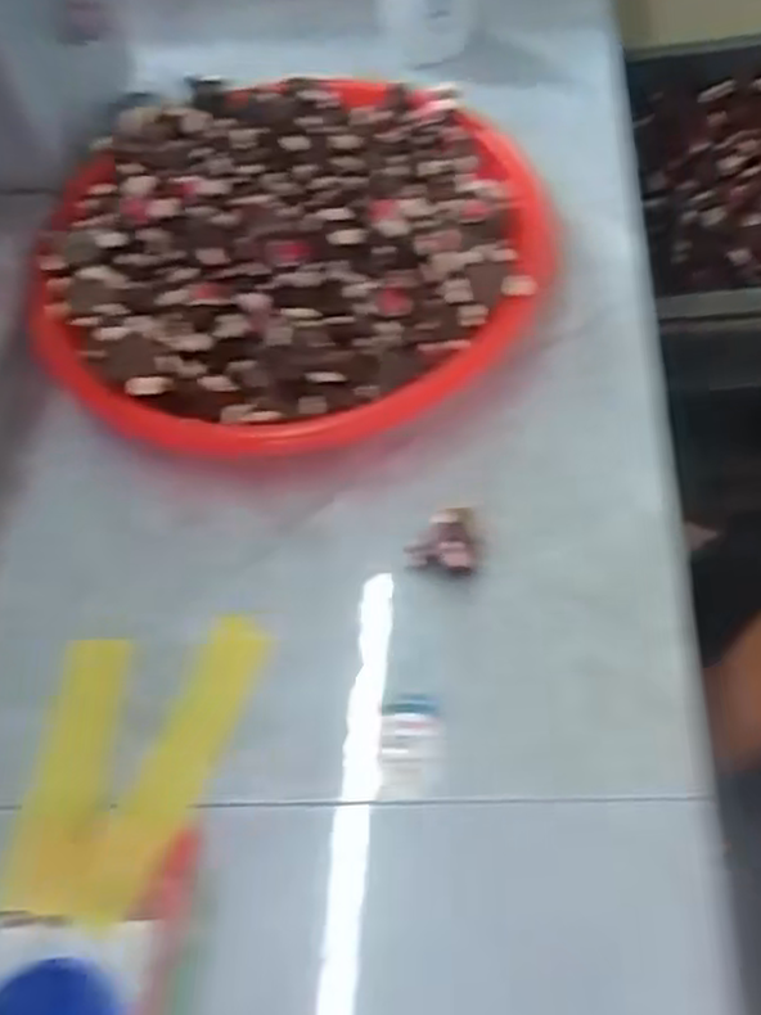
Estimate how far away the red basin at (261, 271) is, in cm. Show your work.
Opposite edges: (33, 264), (558, 264)
Real span ≈ 20.2 cm
Apparent span = 558 - 33 = 525 px
Focal length ≈ 920 px
Distance from the camera = focal length × real span / apparent span = 920 × 20.2 / 525 = 35.4 cm
